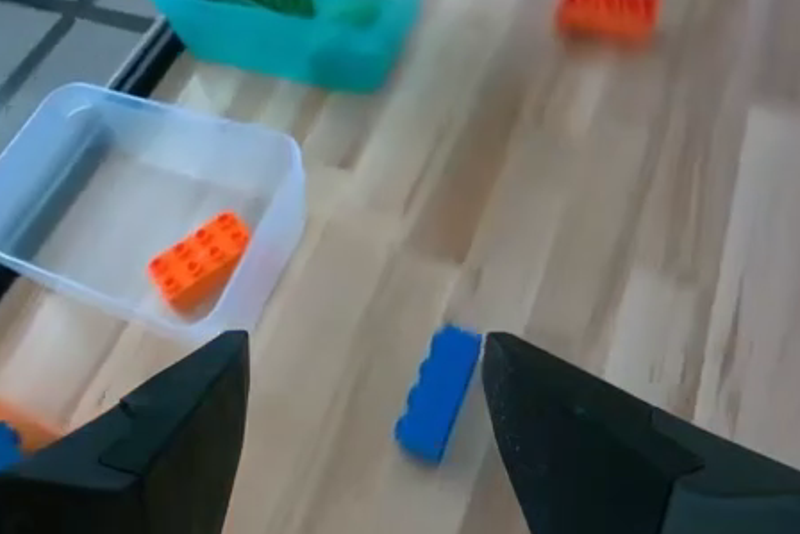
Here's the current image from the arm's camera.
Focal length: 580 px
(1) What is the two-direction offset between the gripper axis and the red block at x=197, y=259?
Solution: The alignment correction needed for the red block at x=197, y=259 in gripper coordinates is 8.8 cm to the left and 6.4 cm down.
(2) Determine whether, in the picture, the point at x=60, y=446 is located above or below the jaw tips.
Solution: In the picture, the point at x=60, y=446 is below the jaw tips.
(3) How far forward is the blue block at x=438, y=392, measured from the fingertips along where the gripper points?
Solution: 14.6 cm in the pointing direction.
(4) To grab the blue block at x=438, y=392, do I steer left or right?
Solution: That's right.
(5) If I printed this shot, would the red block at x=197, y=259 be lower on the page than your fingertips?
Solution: No.
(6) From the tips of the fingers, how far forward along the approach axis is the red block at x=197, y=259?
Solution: Something like 23.3 cm.
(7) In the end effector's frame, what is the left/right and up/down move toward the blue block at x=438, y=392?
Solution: The gripper should go 4.5 cm to the right and 10.0 cm down.
